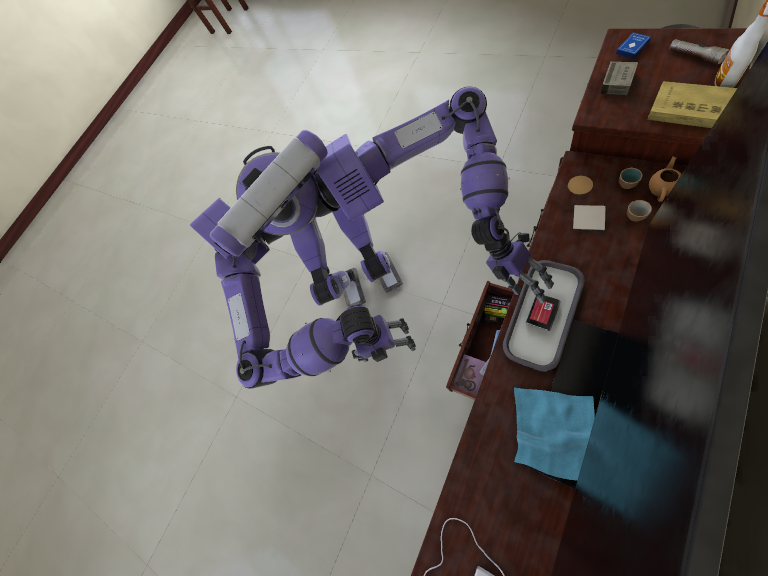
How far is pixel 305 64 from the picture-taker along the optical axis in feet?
9.06

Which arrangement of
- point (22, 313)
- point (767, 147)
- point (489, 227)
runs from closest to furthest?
point (767, 147)
point (489, 227)
point (22, 313)

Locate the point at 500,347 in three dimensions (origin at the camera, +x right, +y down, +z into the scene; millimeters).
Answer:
(375, 192, 1183)

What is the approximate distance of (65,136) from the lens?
3.08 metres

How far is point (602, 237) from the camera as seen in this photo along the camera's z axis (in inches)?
48.07

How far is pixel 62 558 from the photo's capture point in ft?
5.89

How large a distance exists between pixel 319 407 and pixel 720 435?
153.2 centimetres

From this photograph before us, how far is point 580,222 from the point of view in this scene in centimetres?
125.4

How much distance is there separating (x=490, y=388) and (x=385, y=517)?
2.443 ft

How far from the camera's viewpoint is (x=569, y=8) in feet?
7.20

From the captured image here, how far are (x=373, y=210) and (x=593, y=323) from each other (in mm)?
1278

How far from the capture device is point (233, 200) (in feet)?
7.94

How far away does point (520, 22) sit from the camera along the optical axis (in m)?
2.27

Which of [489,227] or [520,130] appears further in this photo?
[520,130]

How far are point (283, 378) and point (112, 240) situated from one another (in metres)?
2.49

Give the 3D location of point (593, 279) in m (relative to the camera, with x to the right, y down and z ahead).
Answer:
(0.672, -0.027, 1.179)

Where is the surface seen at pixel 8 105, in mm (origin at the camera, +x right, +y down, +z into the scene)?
(-2806, -1364, 2745)

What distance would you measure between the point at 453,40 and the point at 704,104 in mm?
1718

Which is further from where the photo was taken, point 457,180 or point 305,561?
point 457,180

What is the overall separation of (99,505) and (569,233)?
2.50 metres

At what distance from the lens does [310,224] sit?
4.688 ft

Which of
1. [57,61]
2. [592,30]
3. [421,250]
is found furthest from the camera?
[57,61]
